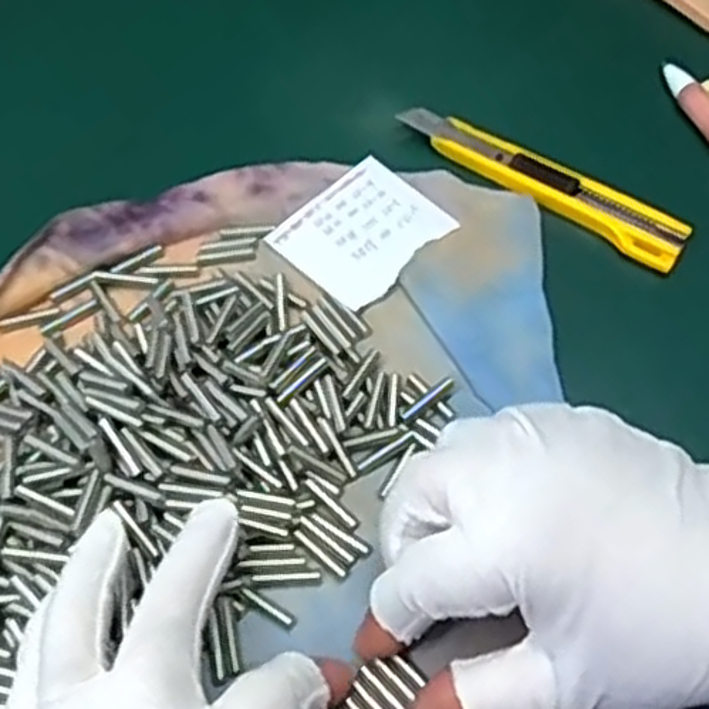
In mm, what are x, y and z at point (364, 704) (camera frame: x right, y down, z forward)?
(3, 108, 301)

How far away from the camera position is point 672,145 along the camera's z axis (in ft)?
1.38

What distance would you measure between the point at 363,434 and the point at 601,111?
0.21 meters

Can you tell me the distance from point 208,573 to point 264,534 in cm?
4.4

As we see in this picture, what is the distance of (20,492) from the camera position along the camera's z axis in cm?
32.2

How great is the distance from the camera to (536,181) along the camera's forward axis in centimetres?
39.1

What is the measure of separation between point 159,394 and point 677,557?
0.594 ft

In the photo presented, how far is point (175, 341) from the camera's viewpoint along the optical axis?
1.159ft

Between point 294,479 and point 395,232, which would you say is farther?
point 395,232

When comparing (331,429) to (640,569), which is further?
(331,429)

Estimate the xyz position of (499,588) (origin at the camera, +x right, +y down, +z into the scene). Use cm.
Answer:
(4.0, 6.4, 26.3)

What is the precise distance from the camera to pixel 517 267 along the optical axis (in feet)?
1.24

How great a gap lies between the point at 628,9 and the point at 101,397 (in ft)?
1.00

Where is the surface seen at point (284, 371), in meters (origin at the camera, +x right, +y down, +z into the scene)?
(-0.025, 0.006, 0.349)

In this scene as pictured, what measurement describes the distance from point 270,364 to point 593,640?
150 millimetres

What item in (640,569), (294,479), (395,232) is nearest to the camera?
(640,569)

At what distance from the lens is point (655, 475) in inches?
10.68

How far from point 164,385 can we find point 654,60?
265 millimetres

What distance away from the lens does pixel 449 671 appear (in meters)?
0.28

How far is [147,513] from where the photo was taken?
1.060 feet

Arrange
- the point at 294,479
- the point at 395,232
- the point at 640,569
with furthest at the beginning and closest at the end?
the point at 395,232
the point at 294,479
the point at 640,569

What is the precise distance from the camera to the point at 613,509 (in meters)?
0.26

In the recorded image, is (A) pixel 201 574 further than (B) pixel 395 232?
No
